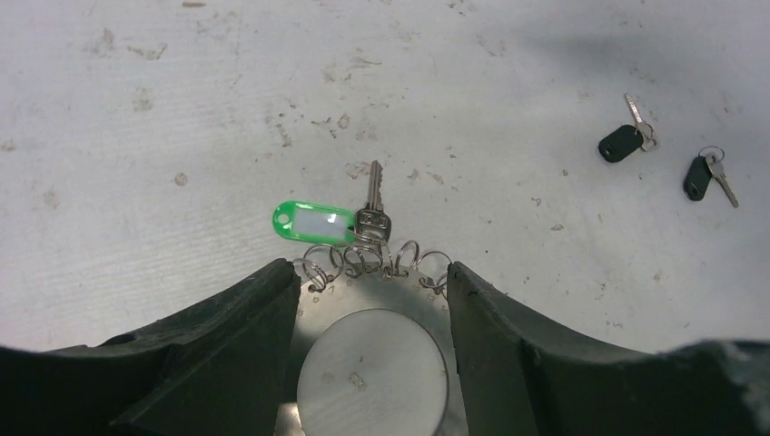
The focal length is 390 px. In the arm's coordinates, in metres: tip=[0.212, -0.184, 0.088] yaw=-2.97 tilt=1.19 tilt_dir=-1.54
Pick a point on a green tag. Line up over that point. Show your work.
Green tag: at (311, 222)
Going straight down, the gripper lands at: (330, 289)
Gap right in the image ≈ -0.013 m
Gap up in the image ≈ 0.037 m
Image right, in the arm's axes = (cos(yaw), sin(yaw)) = (cos(-2.97), sin(-2.97)) = (-0.985, -0.171)
Image up, in the arm's axes = (-sin(yaw), cos(yaw)) = (0.171, -0.985)
Move = gap right · image right + gap up · image up = -0.013 · (-0.985, -0.171) + 0.037 · (0.171, -0.985) = (0.019, -0.034) m
Goal = tip + move = (0.212, -0.184) + (0.019, -0.034) = (0.231, -0.218) m
Length of the move = √(0.019² + (-0.034)²) = 0.039 m
Lined up already (within 0.02 m)? 0.039 ≥ 0.02, so no
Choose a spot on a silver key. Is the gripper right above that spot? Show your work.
Silver key: at (712, 161)
Going straight down, the gripper lands at: (330, 289)
Gap right in the image ≈ 0.335 m
Gap up in the image ≈ 0.125 m
Image right, in the arm's axes = (cos(yaw), sin(yaw)) = (cos(-2.97), sin(-2.97)) = (-0.985, -0.171)
Image up, in the arm's axes = (-sin(yaw), cos(yaw)) = (0.171, -0.985)
Move = gap right · image right + gap up · image up = 0.335 · (-0.985, -0.171) + 0.125 · (0.171, -0.985) = (-0.309, -0.180) m
Goal = tip + move = (0.212, -0.184) + (-0.309, -0.180) = (-0.097, -0.364) m
Length of the move = √((-0.309)² + (-0.180)²) = 0.358 m
Lined up (within 0.02 m)? 0.358 ≥ 0.02, so no
